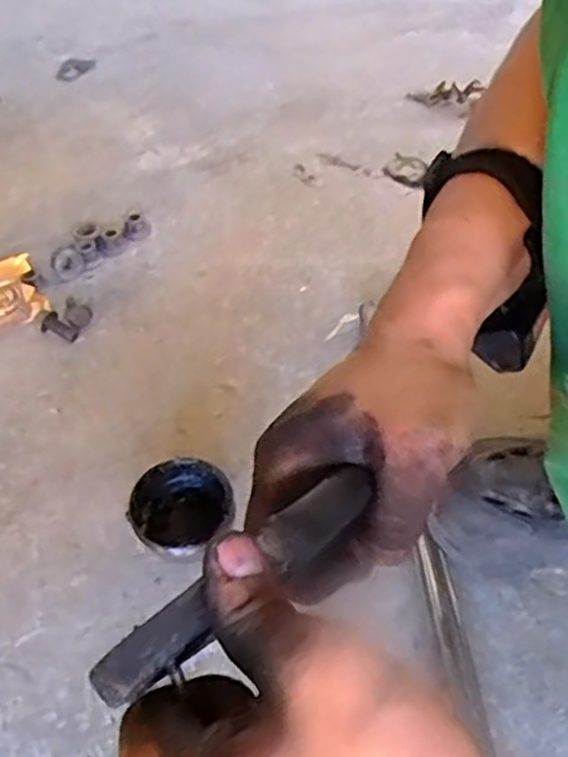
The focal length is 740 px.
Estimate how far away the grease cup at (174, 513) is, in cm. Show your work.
Opposite edges: (127, 507), (235, 507)
Physical span ~ 7.4 cm
Apparent span = 235 - 127 = 108 px
Depth = focal length * physical span / apparent span = 740 * 7.4 / 108 = 50.7 cm
